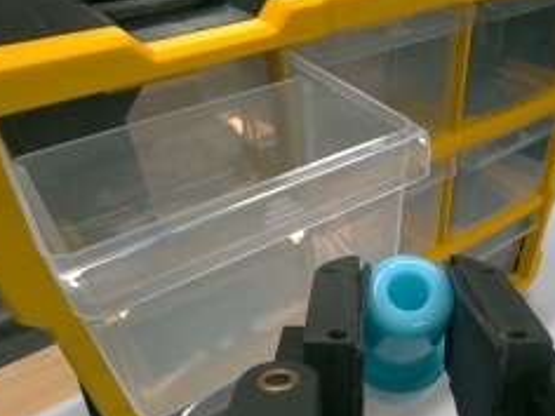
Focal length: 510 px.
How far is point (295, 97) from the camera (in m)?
0.213
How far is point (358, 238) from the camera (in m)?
0.193
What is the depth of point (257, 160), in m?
0.217
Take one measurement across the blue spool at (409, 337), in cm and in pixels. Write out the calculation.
True size ≈ 3.0 cm
Opposite edges: (409, 255), (409, 400)
Size in pixels = 400 − 255 = 145 px
